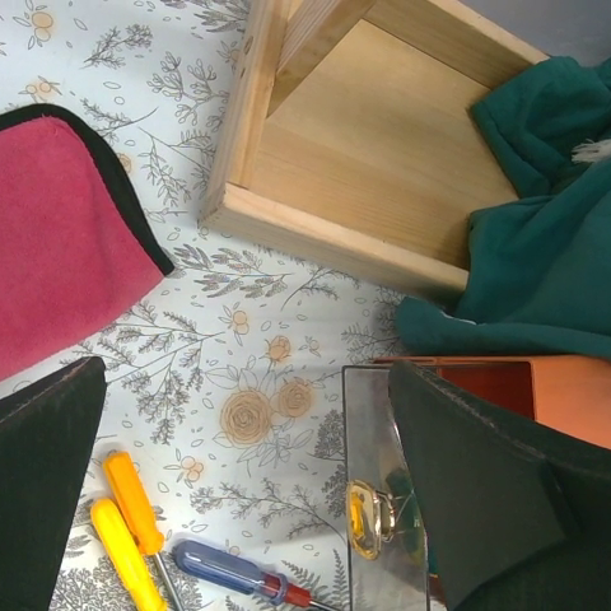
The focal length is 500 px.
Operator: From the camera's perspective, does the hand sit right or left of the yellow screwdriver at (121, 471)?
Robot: right
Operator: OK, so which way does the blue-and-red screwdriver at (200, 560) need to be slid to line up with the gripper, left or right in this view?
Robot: right
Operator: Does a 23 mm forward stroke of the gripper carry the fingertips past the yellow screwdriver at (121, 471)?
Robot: Nope
